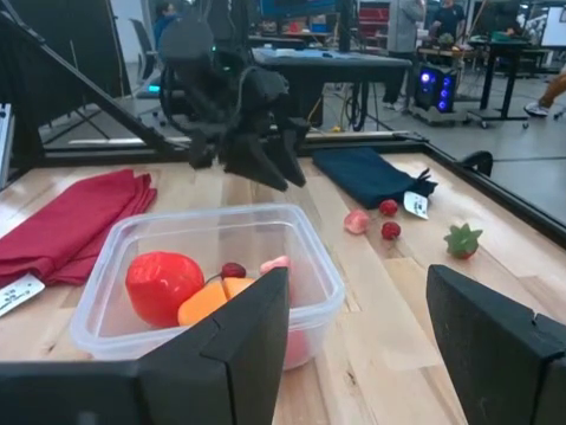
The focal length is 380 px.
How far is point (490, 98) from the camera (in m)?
4.625
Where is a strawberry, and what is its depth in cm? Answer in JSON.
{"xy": [390, 229], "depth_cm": 46.1}
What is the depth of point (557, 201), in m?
2.581
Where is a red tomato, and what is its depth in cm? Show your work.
Pixel: (164, 275)
Endpoints: (139, 316), (180, 255)
Size in pixels = sqrt((180 - 139)^2 + (316 - 255)^2) = 73 px
Real size ≈ 5.5 cm
Depth = focal length * real size / size in pixels = 380 * 5.5 / 73 = 28.6 cm
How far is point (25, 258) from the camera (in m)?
0.368
